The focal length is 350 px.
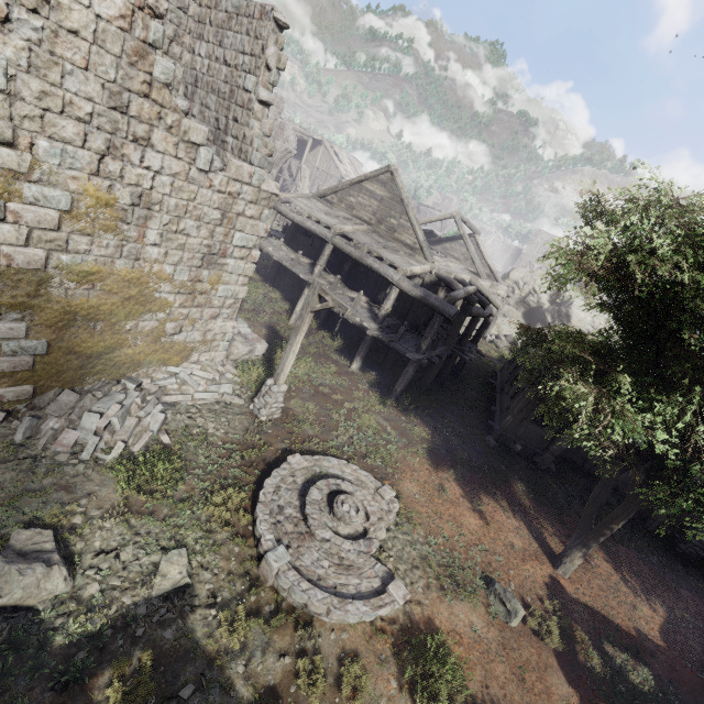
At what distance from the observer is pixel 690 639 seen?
33.0ft

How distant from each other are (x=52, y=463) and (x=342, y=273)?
1434 cm

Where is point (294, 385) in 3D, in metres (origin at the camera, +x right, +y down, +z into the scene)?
(-2.25, 1.31, 13.73)

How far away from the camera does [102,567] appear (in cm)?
626

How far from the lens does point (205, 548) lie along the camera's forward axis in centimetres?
722

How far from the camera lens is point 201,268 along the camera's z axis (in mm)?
9734

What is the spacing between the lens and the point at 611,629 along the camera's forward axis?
9.16 m

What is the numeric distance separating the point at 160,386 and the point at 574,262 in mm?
11230

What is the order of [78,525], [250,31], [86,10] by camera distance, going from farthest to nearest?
[250,31] > [78,525] > [86,10]

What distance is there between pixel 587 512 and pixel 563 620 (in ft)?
9.74

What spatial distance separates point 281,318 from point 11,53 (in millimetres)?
13787

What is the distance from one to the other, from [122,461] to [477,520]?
998 cm

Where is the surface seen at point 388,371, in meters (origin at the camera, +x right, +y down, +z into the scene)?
(1.86, 0.97, 17.81)

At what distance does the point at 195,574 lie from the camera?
266 inches

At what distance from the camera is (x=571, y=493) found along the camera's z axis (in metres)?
14.6

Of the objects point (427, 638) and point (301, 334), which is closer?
point (427, 638)

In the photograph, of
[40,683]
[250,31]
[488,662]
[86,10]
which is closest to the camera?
[40,683]

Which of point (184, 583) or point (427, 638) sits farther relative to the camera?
point (427, 638)

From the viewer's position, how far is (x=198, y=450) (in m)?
9.23

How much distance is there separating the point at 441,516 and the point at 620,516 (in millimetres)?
4627

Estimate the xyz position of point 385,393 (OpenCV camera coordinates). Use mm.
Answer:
(1503, 1848, 15773)

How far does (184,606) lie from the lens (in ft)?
20.4

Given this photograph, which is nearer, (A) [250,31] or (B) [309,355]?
(A) [250,31]
